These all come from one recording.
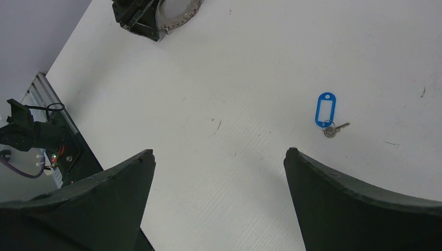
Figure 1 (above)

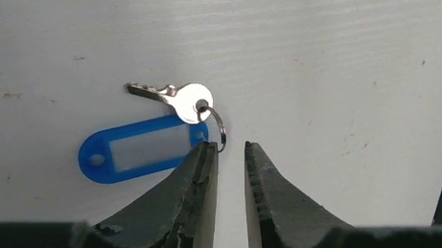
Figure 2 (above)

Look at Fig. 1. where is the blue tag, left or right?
right
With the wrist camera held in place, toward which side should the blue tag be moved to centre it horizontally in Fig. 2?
right
